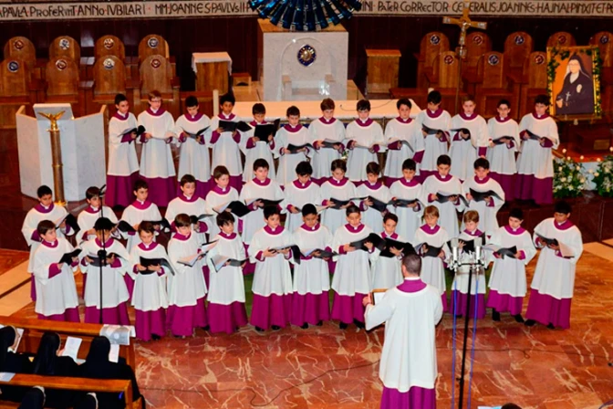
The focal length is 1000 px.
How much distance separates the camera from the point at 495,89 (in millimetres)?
15586

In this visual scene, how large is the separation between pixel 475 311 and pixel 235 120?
3985 mm

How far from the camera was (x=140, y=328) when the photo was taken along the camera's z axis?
1004cm

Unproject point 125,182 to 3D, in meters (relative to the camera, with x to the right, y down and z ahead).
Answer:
(-2.19, -0.27, 12.09)

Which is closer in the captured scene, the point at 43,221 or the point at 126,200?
the point at 43,221

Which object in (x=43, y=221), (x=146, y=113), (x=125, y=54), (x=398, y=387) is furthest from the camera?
(x=125, y=54)

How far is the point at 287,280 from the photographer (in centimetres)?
1020

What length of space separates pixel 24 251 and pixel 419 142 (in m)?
5.06

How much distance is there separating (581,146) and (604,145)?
1.08 feet

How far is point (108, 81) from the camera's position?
1527 centimetres

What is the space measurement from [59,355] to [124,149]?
420cm

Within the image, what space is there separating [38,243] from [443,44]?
27.7ft

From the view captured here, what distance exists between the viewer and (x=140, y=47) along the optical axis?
54.1 feet

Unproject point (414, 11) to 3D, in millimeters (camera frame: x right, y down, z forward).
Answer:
(1867, -3332, 17281)

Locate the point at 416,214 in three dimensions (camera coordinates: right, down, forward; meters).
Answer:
(1.26, 0.12, 11.45)

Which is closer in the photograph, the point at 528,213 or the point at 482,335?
the point at 482,335

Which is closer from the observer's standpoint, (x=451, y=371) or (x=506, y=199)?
(x=451, y=371)

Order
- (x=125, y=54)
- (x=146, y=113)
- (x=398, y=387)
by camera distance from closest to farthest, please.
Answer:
(x=398, y=387) → (x=146, y=113) → (x=125, y=54)

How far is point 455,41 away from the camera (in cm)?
1741

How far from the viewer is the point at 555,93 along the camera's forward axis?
1457 cm

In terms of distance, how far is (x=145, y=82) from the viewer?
15.4 metres

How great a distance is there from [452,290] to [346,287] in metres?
1.14

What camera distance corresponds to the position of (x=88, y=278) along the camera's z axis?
10023 mm
